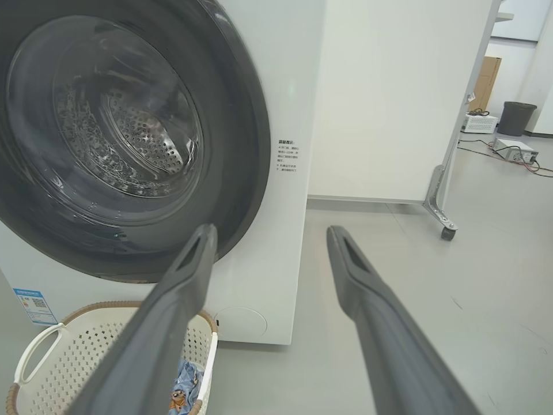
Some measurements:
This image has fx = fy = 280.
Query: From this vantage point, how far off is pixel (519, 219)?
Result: 119.7 centimeters
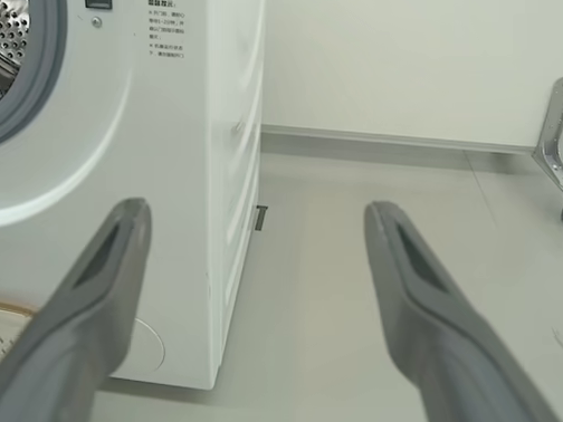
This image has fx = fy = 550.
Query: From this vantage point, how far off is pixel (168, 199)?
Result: 49.0 centimeters
